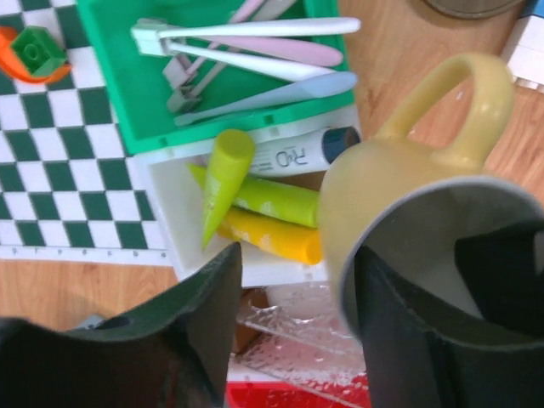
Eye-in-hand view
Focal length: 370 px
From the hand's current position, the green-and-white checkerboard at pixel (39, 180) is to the left.
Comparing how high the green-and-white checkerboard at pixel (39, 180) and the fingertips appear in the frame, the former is higher.
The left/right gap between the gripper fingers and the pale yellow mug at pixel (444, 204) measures 66 mm right.
